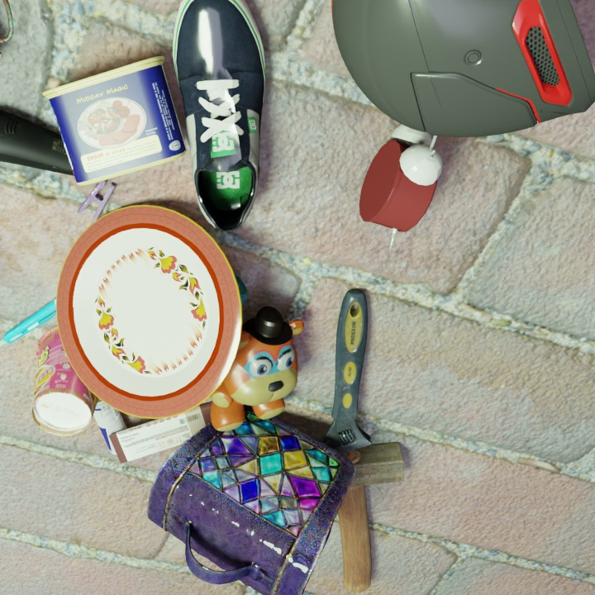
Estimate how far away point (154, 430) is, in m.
0.989
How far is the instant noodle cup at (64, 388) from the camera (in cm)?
90.2
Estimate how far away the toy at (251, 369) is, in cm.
89.2
